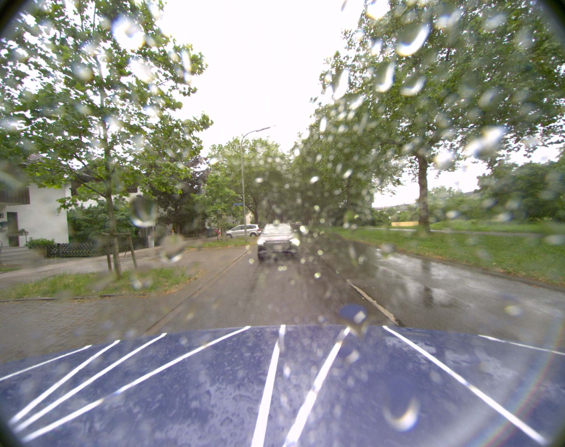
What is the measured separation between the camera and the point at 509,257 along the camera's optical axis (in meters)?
6.28

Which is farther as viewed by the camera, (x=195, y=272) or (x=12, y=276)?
(x=12, y=276)

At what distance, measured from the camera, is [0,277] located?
7.69 metres

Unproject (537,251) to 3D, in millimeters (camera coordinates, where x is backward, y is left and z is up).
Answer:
(-6773, -8661, -892)

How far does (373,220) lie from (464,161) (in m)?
35.8

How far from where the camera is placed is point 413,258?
327 inches

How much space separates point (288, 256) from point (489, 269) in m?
6.35

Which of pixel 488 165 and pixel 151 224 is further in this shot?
pixel 151 224

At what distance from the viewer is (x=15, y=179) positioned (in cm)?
450

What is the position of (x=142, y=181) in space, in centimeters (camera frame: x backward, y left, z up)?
(-737, 526, 164)

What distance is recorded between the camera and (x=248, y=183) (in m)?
28.4

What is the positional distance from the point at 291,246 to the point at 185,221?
17952mm

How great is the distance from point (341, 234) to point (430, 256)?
1283 cm

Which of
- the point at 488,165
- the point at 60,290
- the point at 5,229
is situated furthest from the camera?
the point at 5,229

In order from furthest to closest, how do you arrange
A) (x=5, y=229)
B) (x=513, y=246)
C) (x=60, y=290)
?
(x=5, y=229), (x=513, y=246), (x=60, y=290)

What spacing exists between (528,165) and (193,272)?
34.4 meters

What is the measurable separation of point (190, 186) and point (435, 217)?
167ft

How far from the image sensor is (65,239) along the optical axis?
14.7 meters

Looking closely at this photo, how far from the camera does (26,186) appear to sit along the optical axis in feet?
14.5

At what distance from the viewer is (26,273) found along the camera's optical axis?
8330 mm

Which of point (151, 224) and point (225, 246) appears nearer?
point (225, 246)

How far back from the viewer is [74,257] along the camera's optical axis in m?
12.0

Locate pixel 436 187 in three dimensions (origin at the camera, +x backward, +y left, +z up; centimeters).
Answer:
(-7069, -5462, 1347)
